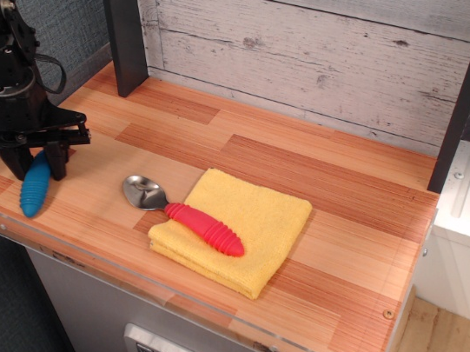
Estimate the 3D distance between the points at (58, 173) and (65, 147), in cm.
3.1
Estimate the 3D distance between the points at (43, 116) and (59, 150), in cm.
3.3
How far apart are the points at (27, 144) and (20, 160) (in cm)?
2.0
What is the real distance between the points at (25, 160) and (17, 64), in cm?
11.9
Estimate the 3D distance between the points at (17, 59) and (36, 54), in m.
0.026
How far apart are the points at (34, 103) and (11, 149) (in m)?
0.052
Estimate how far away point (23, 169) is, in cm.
48.9
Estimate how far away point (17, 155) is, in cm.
47.8
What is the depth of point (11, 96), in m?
0.414
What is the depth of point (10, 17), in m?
0.373
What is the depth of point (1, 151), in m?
0.464
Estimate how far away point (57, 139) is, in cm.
46.5
